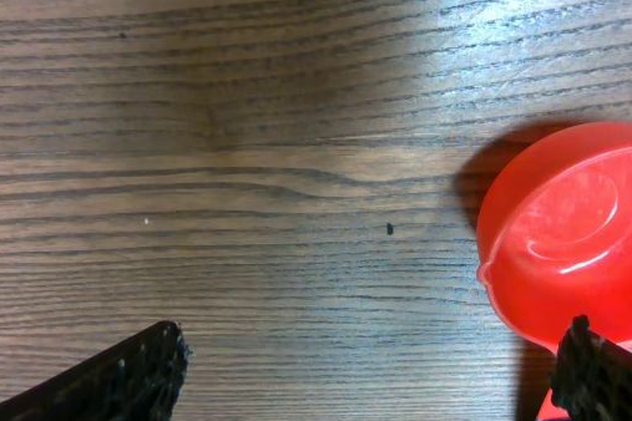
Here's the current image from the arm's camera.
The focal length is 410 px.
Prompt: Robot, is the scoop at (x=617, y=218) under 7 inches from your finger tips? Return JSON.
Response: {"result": true}

